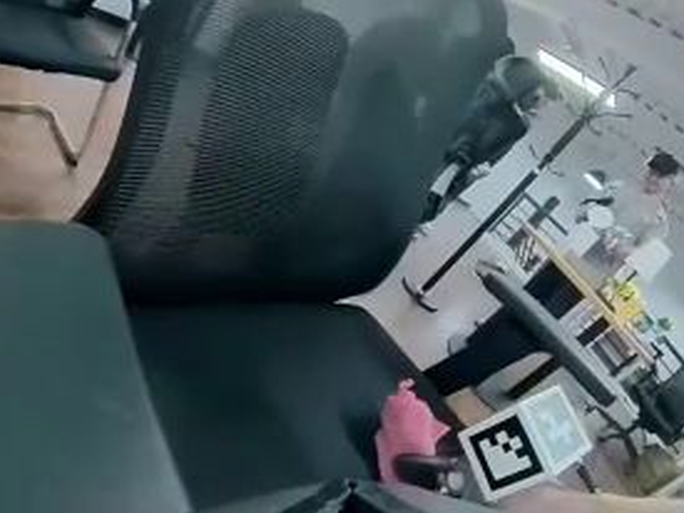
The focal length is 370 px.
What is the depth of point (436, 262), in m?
2.84
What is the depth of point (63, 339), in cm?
9.7
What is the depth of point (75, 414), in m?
0.09
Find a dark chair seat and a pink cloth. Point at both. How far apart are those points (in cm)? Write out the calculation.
Dark chair seat: at (48, 48), depth: about 74.0 cm
Pink cloth: at (406, 434), depth: about 40.9 cm
Difference across the image: about 121.4 cm
Depth difference = 74.0 - 40.9 = 33.1 cm
Total distance = sqrt(difference across the image^2 + depth difference^2) = sqrt(121.4^2 + 33.1^2) = 125.8 cm
